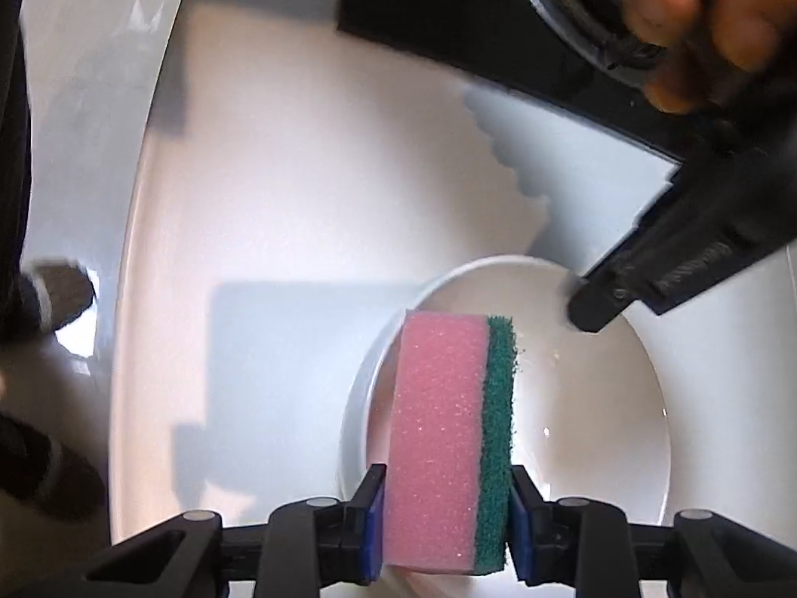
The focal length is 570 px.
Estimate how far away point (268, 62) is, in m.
0.258
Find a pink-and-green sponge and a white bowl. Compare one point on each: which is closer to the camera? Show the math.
Pink-and-green sponge: pixel (448, 443), depth ≈ 12.4 cm
White bowl: pixel (607, 428), depth ≈ 25.0 cm
Compare the depths: 12.4 < 25.0
Answer: pink-and-green sponge
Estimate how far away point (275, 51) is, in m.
0.261
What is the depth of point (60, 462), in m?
0.903
